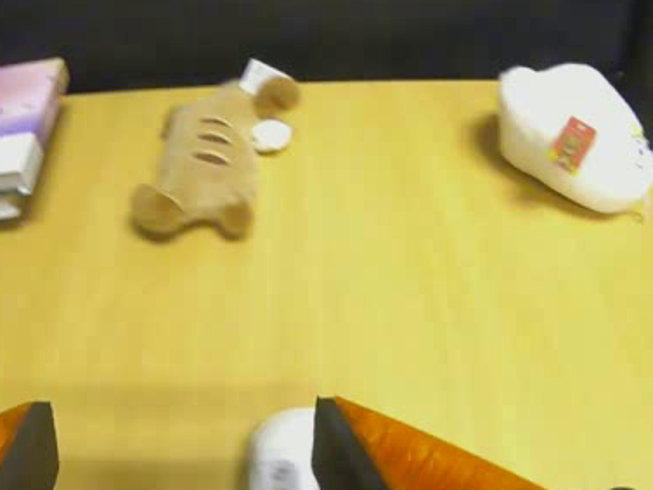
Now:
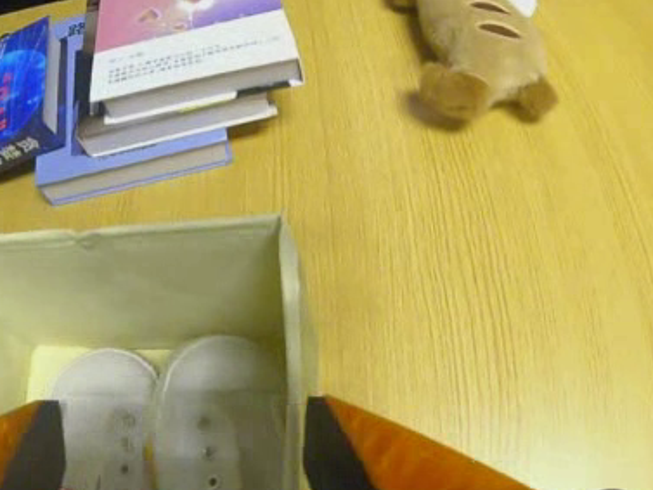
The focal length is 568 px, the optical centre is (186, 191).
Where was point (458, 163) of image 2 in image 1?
[150, 271]
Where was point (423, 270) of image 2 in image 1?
[78, 349]
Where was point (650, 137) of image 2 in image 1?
[359, 258]
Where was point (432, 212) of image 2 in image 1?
[106, 305]
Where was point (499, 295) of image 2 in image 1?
[133, 379]
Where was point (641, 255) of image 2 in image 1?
[294, 365]
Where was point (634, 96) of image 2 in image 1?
[363, 219]
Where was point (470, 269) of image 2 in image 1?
[116, 354]
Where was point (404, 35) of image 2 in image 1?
[164, 159]
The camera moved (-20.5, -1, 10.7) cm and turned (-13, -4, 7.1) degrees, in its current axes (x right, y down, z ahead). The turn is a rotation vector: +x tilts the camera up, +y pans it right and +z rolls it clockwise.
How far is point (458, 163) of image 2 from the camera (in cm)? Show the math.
Match in image 1: (150, 271)
Lens distortion: too large to triangulate
Depth by eye ≈ 40.0 cm
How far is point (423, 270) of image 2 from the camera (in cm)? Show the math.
Match in image 1: (78, 349)
Lens distortion: too large to triangulate
Depth by eye ≈ 36.0 cm
